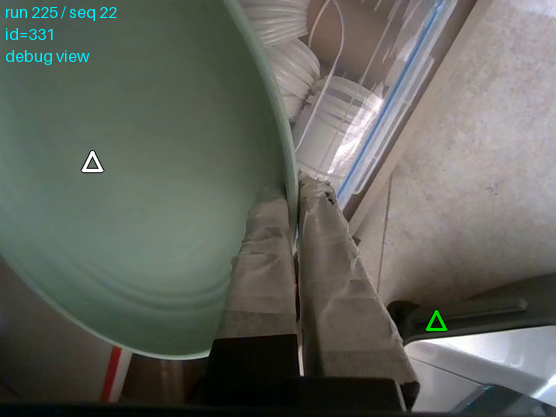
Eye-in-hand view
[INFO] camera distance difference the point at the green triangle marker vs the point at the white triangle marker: 31.9 centimeters.
